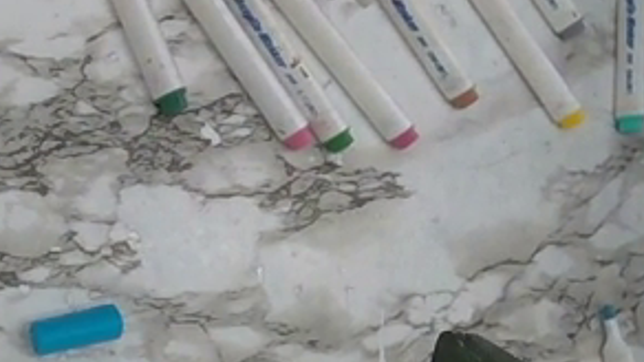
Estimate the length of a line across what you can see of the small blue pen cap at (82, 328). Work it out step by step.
Physical size: about 3.1 cm
Edge pixels: (32, 340), (123, 319)
Size in pixels = sqrt((123 - 32)^2 + (340 - 319)^2) = 93 px
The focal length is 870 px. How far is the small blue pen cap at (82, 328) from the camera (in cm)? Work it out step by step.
Distance = focal length * physical size / size in pixels = 870 * 3.1 / 93 = 29.0 cm
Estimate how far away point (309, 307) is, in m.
0.341
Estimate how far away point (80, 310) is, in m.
0.305
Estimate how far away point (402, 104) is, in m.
0.366
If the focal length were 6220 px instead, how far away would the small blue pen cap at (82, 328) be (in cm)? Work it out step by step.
Distance = focal length * physical size / size in pixels = 6220 * 3.1 / 93 = 207.3 cm
